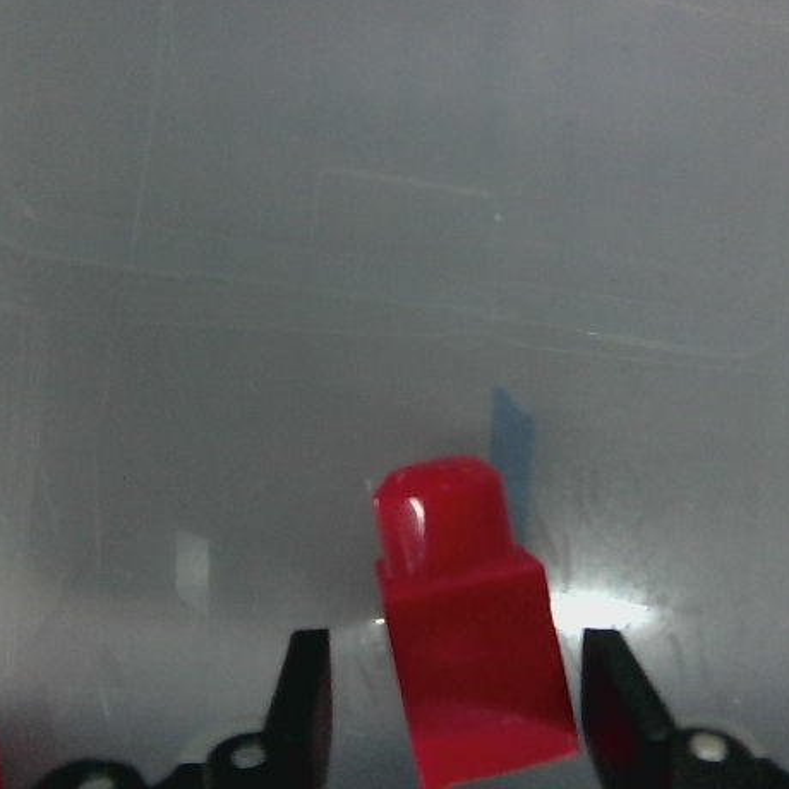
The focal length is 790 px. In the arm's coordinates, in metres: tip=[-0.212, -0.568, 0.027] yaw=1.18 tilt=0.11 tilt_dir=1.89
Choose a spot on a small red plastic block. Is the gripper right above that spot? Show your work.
Small red plastic block: pixel (463, 592)
Where the gripper would land: (463, 665)
Offset right in the picture ~ -0.002 m
Offset up in the picture ~ 0.019 m
Picture right, in the arm's axes = (cos(yaw), sin(yaw)) = (cos(1.18), sin(1.18)) = (0.381, 0.925)
Picture up, in the arm's axes = (-sin(yaw), cos(yaw)) = (-0.925, 0.381)
Move = offset right * picture right + offset up * picture up = -0.002 * (0.381, 0.925) + 0.019 * (-0.925, 0.381) = (-0.018, 0.005) m
Goal = tip + move = (-0.212, -0.568) + (-0.018, 0.005) = (-0.230, -0.563) m
Length of the move = sqrt((-0.018)**2 + 0.005**2) = 0.019 m
Lined up (within 0.02 m)? 0.019 < 0.02, so yes
